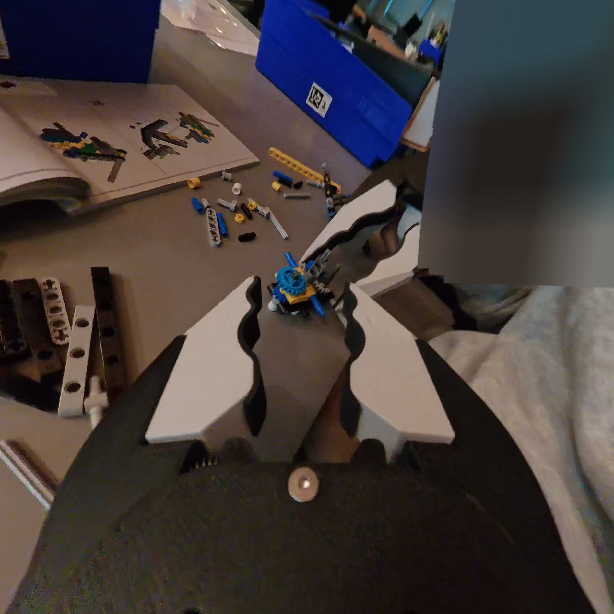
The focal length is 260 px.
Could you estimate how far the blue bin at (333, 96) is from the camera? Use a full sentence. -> The scene depth at the blue bin at (333, 96) is 41.3 cm.
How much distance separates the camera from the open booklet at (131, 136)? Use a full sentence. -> The open booklet at (131, 136) sits 21.8 cm from the camera.
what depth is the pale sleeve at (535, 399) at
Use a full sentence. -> In camera coordinates, the pale sleeve at (535, 399) has a depth of 17.0 cm.
